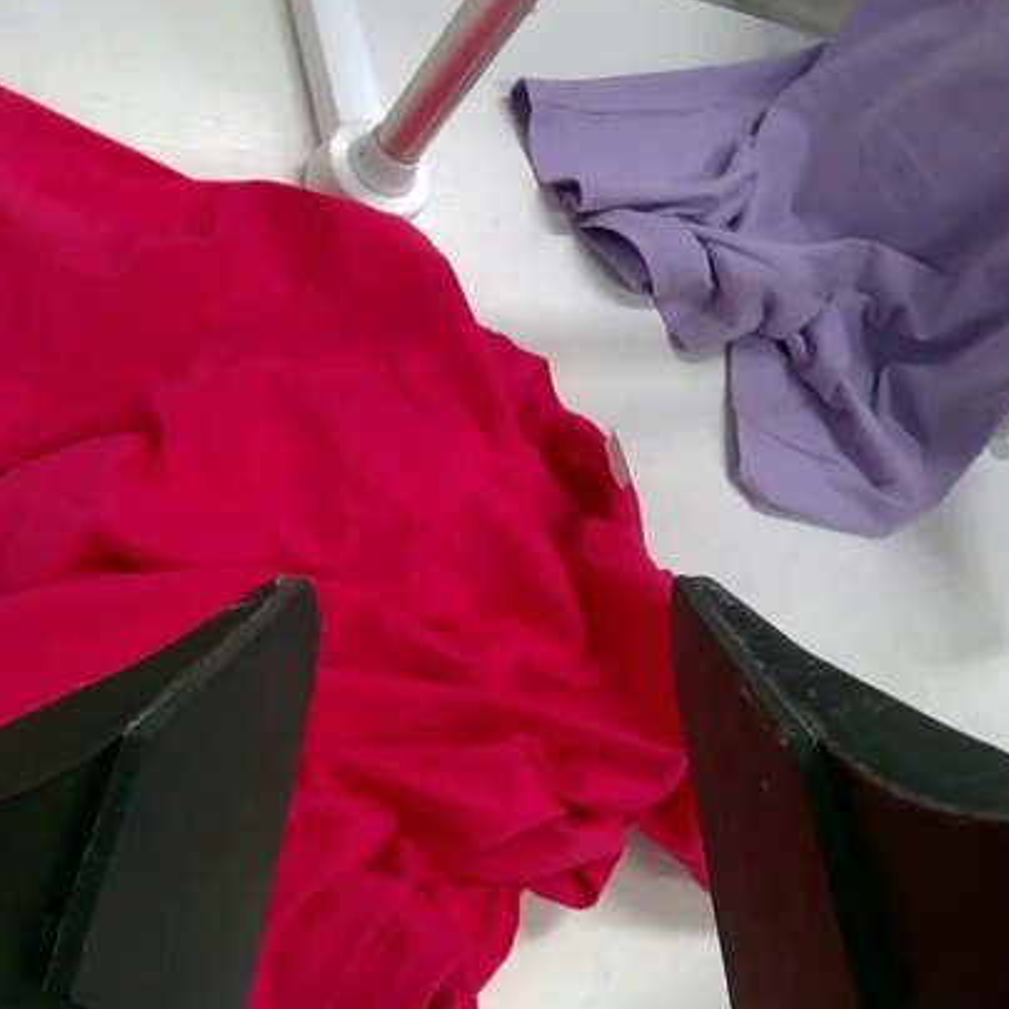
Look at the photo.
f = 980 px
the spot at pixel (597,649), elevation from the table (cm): 3.1
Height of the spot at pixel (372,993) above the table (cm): 3.8
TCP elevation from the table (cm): 26.5
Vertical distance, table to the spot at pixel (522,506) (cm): 3.4
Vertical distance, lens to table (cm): 39.1
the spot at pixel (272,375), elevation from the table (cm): 2.9
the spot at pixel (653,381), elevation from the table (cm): 0.0
